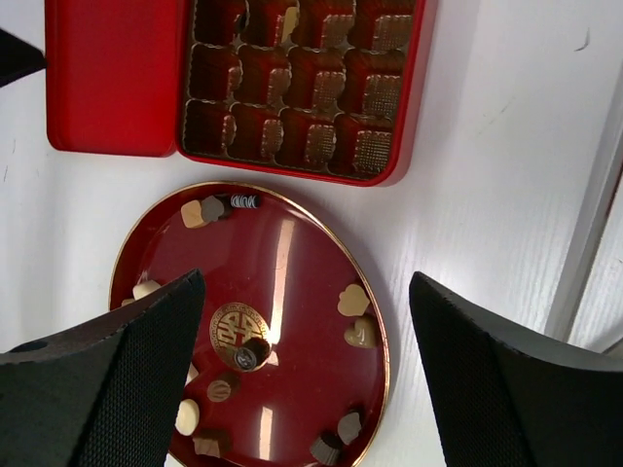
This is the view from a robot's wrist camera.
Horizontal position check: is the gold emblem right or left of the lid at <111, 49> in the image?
Right
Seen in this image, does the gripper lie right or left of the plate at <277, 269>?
Right
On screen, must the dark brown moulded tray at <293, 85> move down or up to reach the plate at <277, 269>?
Down
